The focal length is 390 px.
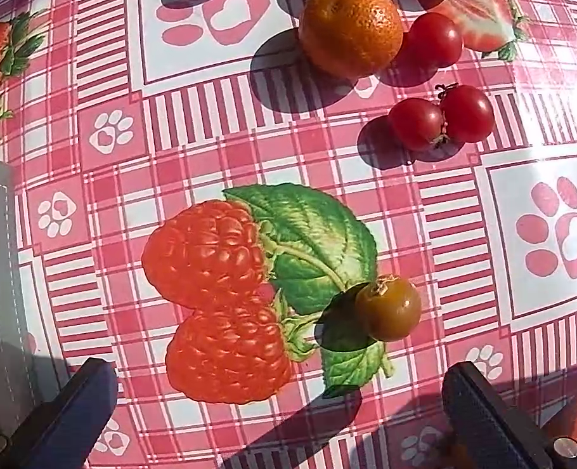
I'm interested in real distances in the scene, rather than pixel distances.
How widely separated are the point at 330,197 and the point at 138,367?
9.8 cm

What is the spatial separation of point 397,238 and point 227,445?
0.104 metres

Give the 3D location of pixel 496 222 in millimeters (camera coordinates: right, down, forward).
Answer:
(84, -5, 142)

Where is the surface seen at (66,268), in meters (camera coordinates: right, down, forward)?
(-0.089, 0.013, 0.140)

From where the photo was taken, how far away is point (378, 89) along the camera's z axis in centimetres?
14.5

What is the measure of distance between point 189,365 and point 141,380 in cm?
2.1

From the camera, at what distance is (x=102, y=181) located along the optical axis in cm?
14.2

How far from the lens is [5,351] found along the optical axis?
11.7 cm

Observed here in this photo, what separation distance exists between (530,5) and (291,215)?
0.554ft

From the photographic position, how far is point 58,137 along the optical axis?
0.142 metres

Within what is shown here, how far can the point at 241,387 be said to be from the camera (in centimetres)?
13.8

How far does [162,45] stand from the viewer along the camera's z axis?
14.5 centimetres

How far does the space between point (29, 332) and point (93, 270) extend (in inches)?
1.76

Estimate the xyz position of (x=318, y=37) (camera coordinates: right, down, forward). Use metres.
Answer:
(0.011, -0.067, 0.122)

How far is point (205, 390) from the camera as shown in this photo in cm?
13.8

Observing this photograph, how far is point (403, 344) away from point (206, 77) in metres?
0.129

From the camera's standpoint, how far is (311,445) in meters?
0.137

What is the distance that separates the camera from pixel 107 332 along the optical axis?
0.138 m
